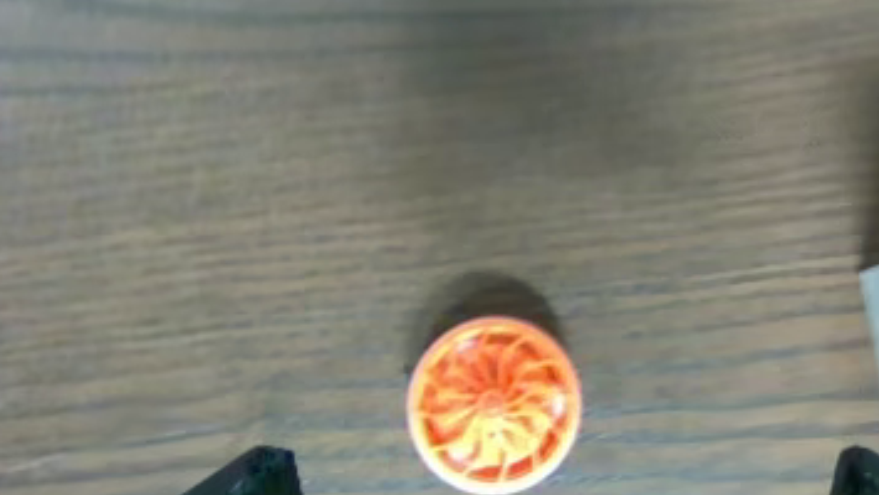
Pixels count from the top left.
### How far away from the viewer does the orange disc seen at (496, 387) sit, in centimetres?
24

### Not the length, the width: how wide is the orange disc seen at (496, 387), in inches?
2

